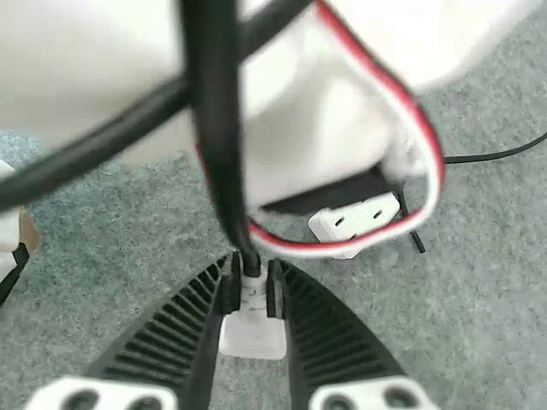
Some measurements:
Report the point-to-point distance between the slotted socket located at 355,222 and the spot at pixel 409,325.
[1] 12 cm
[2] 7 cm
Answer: [2] 7 cm
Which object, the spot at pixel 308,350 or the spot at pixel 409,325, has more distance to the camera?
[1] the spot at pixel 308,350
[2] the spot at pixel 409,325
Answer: [2] the spot at pixel 409,325
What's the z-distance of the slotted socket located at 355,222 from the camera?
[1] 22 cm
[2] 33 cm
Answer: [1] 22 cm
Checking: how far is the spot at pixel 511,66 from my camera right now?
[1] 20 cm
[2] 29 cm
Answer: [2] 29 cm
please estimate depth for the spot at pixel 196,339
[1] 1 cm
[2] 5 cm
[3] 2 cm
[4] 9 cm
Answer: [4] 9 cm
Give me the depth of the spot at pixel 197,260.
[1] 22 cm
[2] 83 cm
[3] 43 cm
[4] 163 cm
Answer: [1] 22 cm
